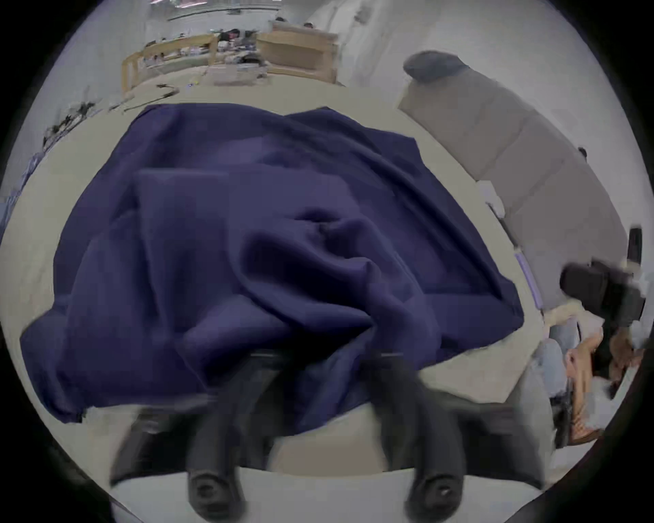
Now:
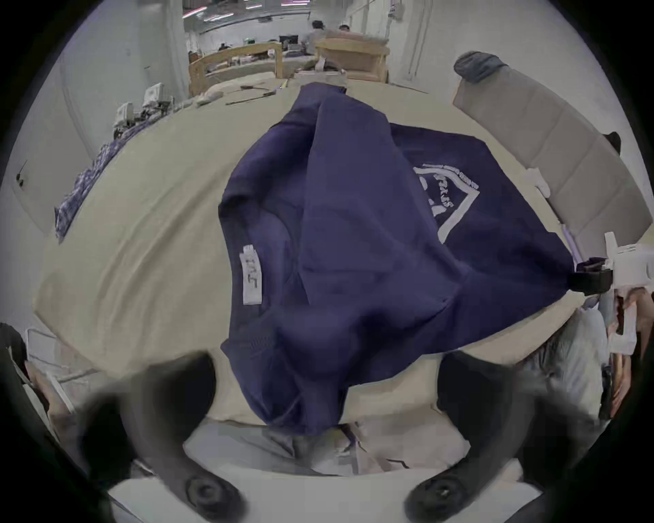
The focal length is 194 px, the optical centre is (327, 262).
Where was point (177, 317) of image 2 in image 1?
out of view
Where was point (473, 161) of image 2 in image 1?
[411, 168]
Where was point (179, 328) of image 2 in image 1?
out of view
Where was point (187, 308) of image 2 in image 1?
out of view
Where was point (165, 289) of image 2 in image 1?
out of view
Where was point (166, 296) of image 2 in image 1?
out of view
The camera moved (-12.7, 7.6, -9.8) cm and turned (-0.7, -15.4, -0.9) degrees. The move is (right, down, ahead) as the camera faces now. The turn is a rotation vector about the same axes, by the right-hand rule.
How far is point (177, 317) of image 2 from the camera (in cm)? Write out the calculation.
Same point in image 1: out of view, so can't triangulate
Depth: about 14.4 cm
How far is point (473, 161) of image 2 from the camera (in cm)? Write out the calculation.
Same point in image 1: (411, 168)
Lens distortion: too large to triangulate
Depth: about 30.0 cm
